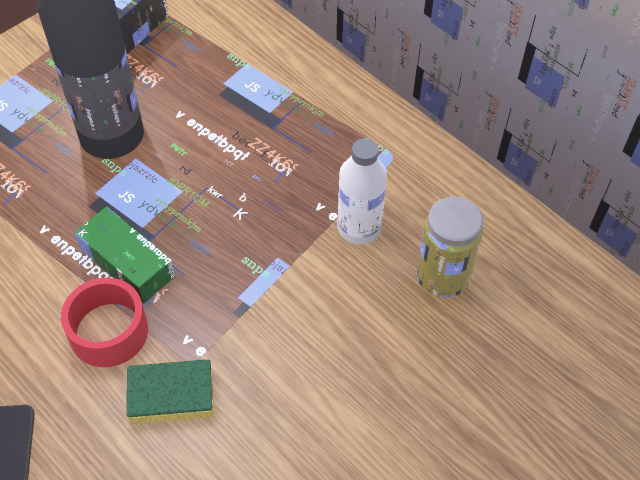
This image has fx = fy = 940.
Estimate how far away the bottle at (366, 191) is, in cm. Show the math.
Real size ~ 5.3 cm
Edge pixels: (339, 190), (384, 192)
Apparent size = sqrt((384 - 339)**2 + (192 - 190)**2) = 45 px
Depth = focal length * real size / apparent size = 940 * 5.3 / 45 = 110.7 cm
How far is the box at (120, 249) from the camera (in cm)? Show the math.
Real size ~ 12.3 cm
Edge pixels: (88, 222), (163, 286)
Apparent size = sqrt((163 - 88)**2 + (286 - 222)**2) = 99 px
Depth = focal length * real size / apparent size = 940 * 12.3 / 99 = 116.8 cm
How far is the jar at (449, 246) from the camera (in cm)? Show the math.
Real size ~ 6.3 cm
Edge pixels: (422, 241), (477, 252)
Apparent size = sqrt((477 - 422)**2 + (252 - 241)**2) = 56 px
Depth = focal length * real size / apparent size = 940 * 6.3 / 56 = 105.8 cm
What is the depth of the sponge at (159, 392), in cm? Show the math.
Real size ~ 9.4 cm
Edge pixels: (127, 395), (212, 388)
Apparent size = sqrt((212 - 127)**2 + (395 - 388)**2) = 85 px
Depth = focal length * real size / apparent size = 940 * 9.4 / 85 = 104.0 cm
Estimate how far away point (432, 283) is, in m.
1.12
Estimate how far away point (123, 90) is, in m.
1.18
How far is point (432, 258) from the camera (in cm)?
108.2
